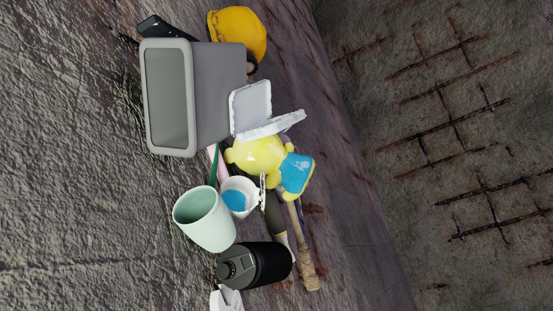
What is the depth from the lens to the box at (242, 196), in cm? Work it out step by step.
Opposite edges: (238, 175), (238, 221)
Physical size parallel to the image plane ≈ 8.6 cm
Size in the image = 221 - 175 = 46 px
Focal length ≈ 400 px
Depth = focal length · physical size / size in the image = 400 · 8.6 / 46 = 74.8 cm
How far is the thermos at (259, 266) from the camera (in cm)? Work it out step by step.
Opposite edges: (216, 267), (292, 266)
Physical size parallel to the image plane ≈ 14.6 cm
Size in the image = √((292 - 216)² + (267 - 266)²) = 76 px
Depth = focal length · physical size / size in the image = 400 · 14.6 / 76 = 76.8 cm
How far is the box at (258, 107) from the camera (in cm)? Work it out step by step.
Opposite edges: (230, 133), (303, 109)
Physical size parallel to the image plane ≈ 16.0 cm
Size in the image = √((303 - 230)² + (133 - 109)²) = 77 px
Depth = focal length · physical size / size in the image = 400 · 16.0 / 77 = 83.1 cm
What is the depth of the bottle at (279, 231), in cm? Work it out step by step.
Opposite edges: (267, 191), (293, 262)
Physical size parallel to the image plane ≈ 18.9 cm
Size in the image = √((293 - 267)² + (262 - 191)²) = 76 px
Depth = focal length · physical size / size in the image = 400 · 18.9 / 76 = 99.5 cm
